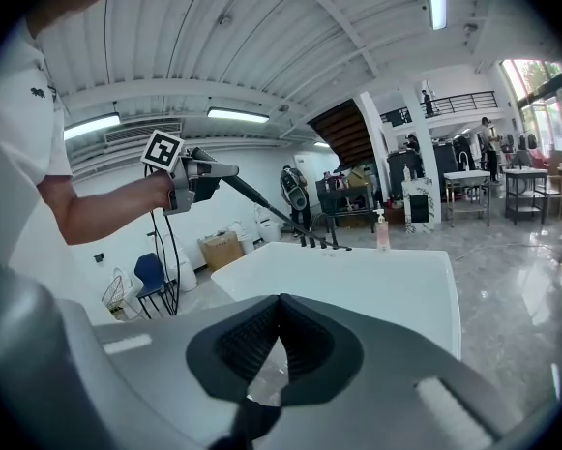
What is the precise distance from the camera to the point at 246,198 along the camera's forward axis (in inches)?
140.61

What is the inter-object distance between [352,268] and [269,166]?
3.849m

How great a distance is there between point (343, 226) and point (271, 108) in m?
2.983

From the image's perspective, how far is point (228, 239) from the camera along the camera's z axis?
2.420 metres

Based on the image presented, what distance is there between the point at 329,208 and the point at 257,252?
2.363 metres

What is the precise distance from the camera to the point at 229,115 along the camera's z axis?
1937 mm

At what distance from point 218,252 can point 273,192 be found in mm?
2435

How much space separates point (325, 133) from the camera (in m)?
3.563

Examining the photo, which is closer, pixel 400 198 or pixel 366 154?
pixel 400 198

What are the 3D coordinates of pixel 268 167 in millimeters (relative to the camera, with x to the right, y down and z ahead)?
(-362, -1643, 4034)

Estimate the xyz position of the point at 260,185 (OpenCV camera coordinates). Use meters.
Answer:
(-0.549, -1.073, 3.850)

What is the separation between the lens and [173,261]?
2207 millimetres

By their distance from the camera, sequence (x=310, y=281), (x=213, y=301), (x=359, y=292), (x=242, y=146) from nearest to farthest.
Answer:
(x=359, y=292) < (x=310, y=281) < (x=213, y=301) < (x=242, y=146)

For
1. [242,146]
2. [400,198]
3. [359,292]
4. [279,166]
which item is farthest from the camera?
[279,166]

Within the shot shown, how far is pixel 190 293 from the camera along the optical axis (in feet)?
6.440

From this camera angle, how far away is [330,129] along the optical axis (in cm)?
341.1

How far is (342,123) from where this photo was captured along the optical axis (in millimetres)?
3127

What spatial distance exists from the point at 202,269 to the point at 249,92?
3.450 m

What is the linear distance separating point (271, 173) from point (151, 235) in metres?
3.311

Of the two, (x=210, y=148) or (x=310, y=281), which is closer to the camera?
(x=310, y=281)

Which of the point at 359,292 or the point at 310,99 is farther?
the point at 310,99

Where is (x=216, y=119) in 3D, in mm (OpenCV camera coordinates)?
(-1276, -2078, 2374)

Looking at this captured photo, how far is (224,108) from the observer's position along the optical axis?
1780mm
